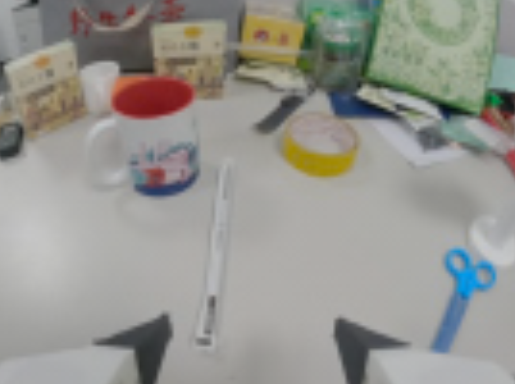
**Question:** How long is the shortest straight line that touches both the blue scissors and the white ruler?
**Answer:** 7 in

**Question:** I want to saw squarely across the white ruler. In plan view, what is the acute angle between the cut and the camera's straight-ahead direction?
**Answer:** 89°

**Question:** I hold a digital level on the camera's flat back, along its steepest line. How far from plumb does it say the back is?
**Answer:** 45°

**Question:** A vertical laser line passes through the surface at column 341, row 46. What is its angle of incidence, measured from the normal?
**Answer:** 77°

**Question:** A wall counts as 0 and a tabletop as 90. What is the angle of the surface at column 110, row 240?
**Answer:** 90°

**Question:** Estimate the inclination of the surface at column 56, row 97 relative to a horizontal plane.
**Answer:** 88°

